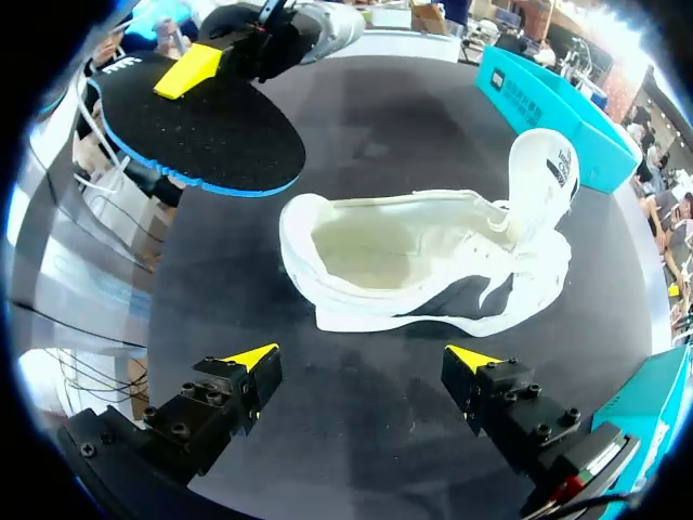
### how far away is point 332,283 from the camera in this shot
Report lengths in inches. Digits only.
5.3

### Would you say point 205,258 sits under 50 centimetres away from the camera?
yes

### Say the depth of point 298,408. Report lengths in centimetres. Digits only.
18.6

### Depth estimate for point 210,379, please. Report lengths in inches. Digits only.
2.4

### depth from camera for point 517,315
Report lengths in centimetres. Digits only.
17.3

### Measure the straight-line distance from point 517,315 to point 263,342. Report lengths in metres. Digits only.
0.251

